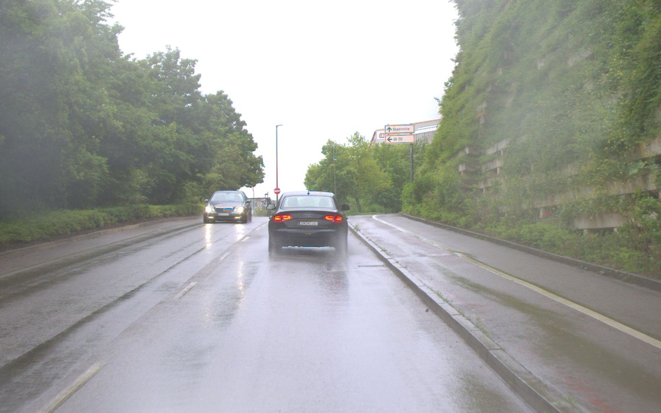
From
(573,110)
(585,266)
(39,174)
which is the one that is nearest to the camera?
(585,266)

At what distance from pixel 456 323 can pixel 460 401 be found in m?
4.66

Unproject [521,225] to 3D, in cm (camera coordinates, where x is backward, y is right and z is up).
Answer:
(-2796, 429, -43)

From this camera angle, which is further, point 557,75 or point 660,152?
point 557,75

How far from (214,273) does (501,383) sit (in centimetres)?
1205

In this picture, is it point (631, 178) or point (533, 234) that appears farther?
point (533, 234)

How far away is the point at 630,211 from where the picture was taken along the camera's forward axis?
1873 centimetres

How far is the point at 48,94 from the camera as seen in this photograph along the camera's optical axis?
96.5ft

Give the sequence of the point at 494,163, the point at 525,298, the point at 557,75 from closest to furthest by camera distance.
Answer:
the point at 525,298 → the point at 557,75 → the point at 494,163

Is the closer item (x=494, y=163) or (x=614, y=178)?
(x=614, y=178)

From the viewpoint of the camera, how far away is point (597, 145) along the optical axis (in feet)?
73.0

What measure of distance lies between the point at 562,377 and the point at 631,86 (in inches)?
590

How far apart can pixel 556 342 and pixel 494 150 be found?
3426cm

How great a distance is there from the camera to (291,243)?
26.5 metres

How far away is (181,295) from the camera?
675 inches

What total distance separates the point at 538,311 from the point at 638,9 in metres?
11.0

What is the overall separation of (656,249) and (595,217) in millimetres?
6043

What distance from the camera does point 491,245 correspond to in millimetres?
27156

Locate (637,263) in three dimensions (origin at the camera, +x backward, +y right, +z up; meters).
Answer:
(-17.53, 4.31, -0.79)

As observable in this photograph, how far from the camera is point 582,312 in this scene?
13.7 m

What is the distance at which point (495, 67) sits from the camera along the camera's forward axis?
47.2 meters

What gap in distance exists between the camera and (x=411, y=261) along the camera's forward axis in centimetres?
2307

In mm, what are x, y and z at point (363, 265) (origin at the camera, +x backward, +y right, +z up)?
(-23060, 600, -1082)
